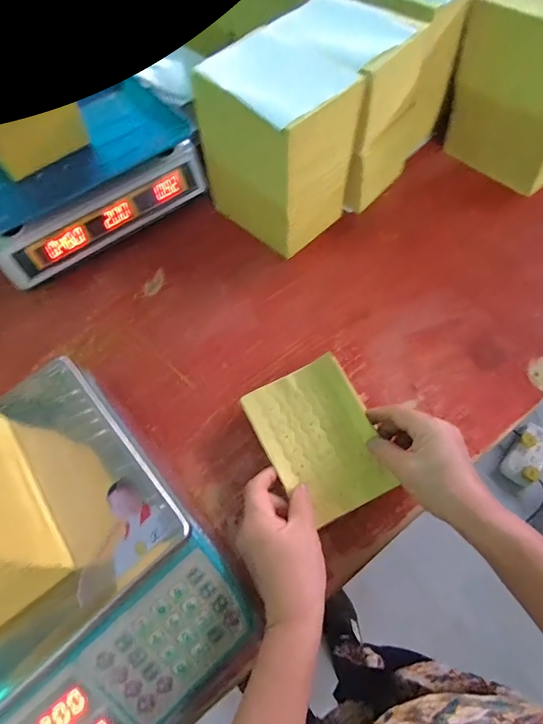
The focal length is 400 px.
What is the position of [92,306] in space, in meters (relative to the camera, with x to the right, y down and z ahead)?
(-0.256, -0.079, 0.565)

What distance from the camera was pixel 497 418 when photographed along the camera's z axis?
454mm

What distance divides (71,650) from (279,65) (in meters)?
0.588

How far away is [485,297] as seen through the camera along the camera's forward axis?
53.6 cm

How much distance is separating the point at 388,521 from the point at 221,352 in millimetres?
278

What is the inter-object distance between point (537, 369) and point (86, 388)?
508 millimetres

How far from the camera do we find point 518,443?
1.236 m

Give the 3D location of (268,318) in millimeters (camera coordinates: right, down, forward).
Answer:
(-4, -58, 522)

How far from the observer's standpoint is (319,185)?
49.7 centimetres

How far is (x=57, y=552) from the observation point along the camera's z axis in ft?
1.008

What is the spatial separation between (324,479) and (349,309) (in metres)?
0.230

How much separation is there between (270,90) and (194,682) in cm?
57.5

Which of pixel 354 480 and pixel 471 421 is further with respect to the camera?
pixel 471 421

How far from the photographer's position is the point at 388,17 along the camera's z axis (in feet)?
1.522

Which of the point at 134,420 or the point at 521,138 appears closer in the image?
the point at 134,420

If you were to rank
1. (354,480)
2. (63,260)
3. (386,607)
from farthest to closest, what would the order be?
(386,607) > (63,260) > (354,480)

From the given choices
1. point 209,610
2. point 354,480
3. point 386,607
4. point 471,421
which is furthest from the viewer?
point 386,607

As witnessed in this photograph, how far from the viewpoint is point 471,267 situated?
55.8 centimetres

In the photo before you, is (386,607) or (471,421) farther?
(386,607)

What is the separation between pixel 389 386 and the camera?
1.582 feet

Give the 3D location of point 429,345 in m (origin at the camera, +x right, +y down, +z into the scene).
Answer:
(0.202, -0.021, 0.507)

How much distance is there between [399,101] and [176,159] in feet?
1.022

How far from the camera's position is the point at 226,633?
343 mm
